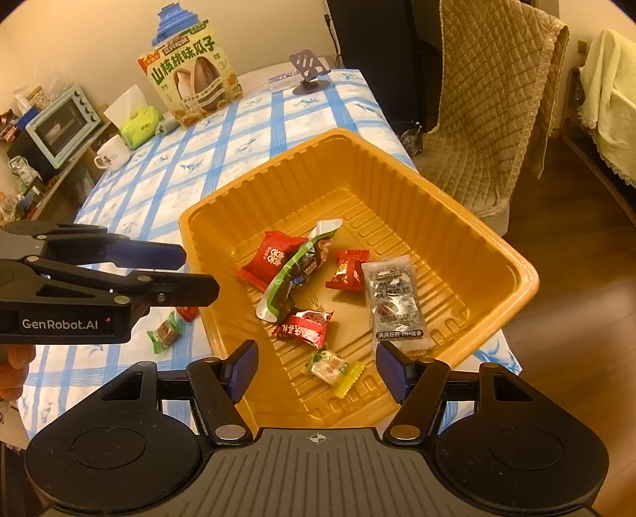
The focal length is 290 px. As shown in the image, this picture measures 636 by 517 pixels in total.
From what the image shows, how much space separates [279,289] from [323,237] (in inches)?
2.59

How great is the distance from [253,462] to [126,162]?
89.7cm

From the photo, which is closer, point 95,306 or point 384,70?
point 95,306

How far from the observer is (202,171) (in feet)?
1.553

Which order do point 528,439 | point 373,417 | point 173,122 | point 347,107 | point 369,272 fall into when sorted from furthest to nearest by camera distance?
point 173,122
point 347,107
point 369,272
point 373,417
point 528,439

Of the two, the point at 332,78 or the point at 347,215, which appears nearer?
the point at 347,215

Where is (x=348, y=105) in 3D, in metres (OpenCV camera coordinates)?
(0.056, -0.308, 0.475)

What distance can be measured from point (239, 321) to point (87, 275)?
0.146 m

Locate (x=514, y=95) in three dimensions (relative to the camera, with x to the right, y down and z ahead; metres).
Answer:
(0.441, -0.401, 0.461)

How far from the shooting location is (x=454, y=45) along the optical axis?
580 millimetres

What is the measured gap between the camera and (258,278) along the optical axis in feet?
0.936

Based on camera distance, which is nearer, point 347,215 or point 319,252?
point 319,252

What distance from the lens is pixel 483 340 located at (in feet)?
0.489

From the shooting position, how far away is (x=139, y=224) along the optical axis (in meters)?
0.440

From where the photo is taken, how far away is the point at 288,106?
53.9 centimetres

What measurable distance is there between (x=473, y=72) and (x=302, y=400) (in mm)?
847

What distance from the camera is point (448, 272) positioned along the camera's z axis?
0.767ft

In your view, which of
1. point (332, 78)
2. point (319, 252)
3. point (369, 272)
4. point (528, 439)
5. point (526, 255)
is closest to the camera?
point (528, 439)

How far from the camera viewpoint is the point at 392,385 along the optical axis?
10.1cm

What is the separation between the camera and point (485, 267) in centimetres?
19.3

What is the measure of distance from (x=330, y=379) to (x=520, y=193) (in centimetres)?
144.2

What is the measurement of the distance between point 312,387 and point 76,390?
1.102ft

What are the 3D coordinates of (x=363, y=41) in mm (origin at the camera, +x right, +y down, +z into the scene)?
(162, -817, 792)
